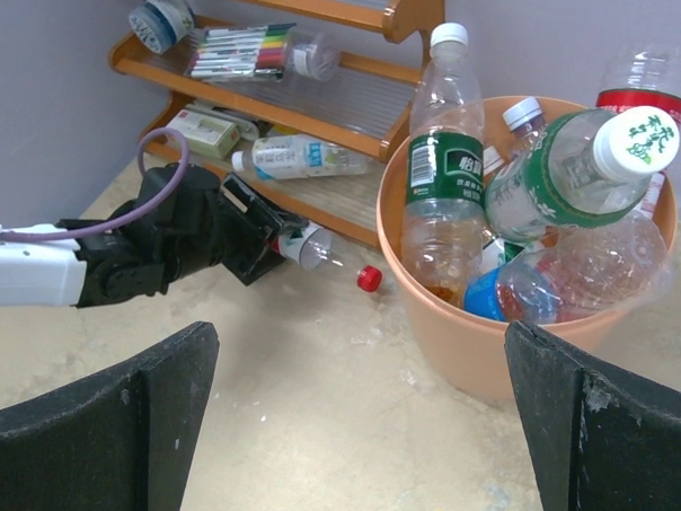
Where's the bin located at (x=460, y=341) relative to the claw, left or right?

Right

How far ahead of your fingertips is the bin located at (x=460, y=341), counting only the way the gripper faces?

About 12.8 cm

